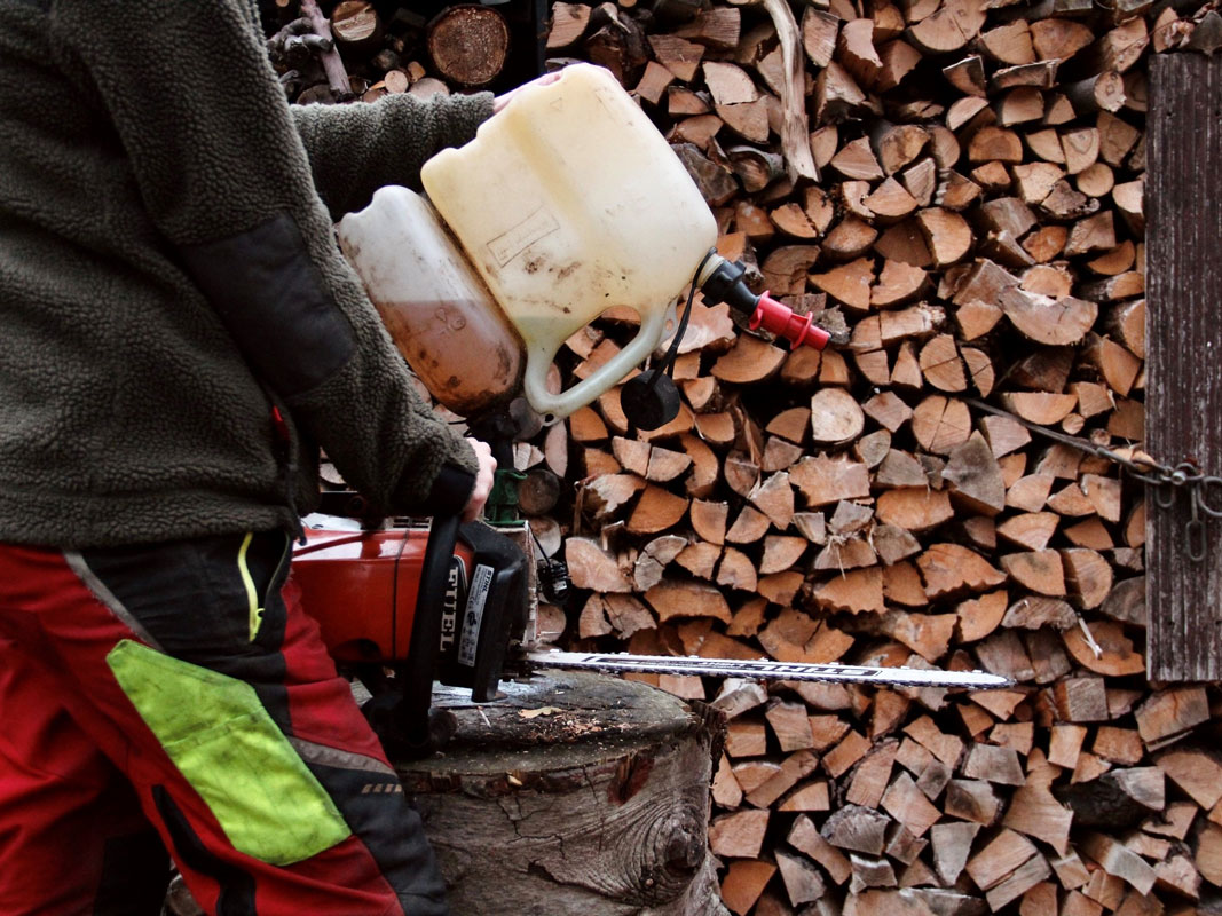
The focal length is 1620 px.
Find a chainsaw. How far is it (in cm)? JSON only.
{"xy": [479, 620], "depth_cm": 130.7}
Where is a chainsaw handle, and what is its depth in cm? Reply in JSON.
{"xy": [425, 636], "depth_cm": 126.5}
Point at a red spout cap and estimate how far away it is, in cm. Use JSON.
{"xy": [788, 324], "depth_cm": 142.1}
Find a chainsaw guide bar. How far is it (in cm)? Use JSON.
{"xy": [763, 670], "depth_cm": 150.4}
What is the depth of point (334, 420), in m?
1.18
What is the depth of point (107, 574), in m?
1.12
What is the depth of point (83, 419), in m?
1.11
